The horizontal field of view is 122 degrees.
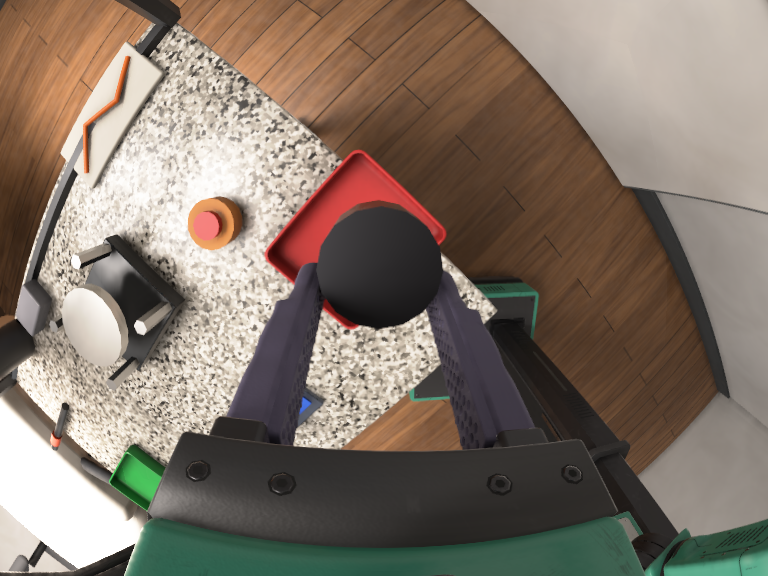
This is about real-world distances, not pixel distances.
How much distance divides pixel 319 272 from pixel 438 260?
0.045 meters

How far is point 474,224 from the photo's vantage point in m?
1.285

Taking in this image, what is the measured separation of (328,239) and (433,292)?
0.045 metres

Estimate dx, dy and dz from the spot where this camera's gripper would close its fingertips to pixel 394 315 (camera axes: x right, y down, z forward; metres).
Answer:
(0.008, 0.013, -0.028)

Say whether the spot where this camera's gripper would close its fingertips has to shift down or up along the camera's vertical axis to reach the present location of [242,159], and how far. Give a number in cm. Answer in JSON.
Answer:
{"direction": "up", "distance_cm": 12.6}

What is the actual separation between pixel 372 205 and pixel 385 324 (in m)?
0.047

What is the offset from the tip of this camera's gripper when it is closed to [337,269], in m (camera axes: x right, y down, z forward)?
(-0.014, -0.004, -0.035)

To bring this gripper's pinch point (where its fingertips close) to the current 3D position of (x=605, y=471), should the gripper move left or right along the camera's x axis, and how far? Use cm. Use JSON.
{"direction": "right", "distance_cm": 41.2}

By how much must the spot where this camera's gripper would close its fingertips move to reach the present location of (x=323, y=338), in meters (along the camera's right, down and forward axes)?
(-0.063, 0.058, 0.222)

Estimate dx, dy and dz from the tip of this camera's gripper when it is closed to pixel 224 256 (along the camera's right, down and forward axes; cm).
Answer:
(-16.6, -3.1, 18.8)

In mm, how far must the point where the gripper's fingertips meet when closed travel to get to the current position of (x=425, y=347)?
247

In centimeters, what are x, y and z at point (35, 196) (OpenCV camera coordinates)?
(-168.3, -44.2, 111.6)

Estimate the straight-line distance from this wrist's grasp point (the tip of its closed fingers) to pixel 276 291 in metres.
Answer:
0.231

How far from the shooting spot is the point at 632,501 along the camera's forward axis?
43.1 centimetres

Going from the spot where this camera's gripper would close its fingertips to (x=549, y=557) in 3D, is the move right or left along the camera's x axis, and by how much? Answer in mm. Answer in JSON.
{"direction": "right", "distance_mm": 29}

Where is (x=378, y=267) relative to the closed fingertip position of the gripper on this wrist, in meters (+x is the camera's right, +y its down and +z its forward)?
(0.002, -0.005, -0.034)

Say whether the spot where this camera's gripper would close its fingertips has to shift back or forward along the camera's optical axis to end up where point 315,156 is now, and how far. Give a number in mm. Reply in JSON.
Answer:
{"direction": "forward", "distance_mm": 162}

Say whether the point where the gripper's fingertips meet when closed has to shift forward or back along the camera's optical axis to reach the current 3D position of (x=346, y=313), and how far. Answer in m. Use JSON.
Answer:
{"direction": "back", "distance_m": 0.029}

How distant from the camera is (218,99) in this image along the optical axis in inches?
11.96

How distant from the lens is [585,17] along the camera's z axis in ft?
2.142
